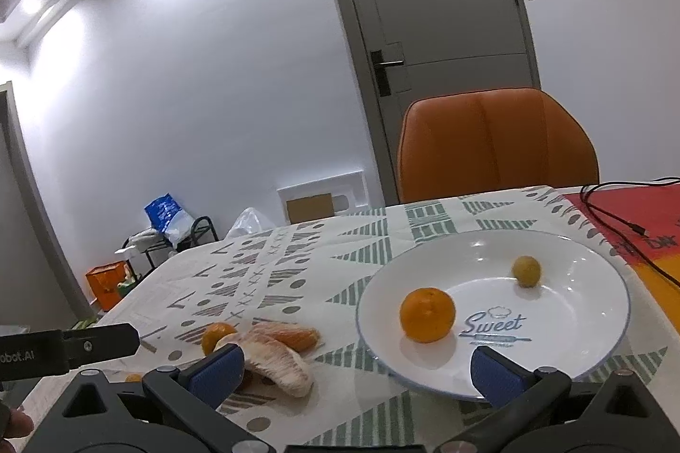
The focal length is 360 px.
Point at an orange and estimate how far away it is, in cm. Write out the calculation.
Pixel: (428, 310)
Edges: (400, 315), (455, 315)
Size in pixels = 455 - 400 = 55 px
Actual size ≈ 4.1 cm
Depth = focal length × actual size / size in pixels = 360 × 4.1 / 55 = 26.8 cm
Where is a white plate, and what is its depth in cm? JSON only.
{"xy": [568, 322], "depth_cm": 23.4}
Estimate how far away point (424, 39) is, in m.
1.419
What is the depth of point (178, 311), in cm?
40.7
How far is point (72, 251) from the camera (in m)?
2.149
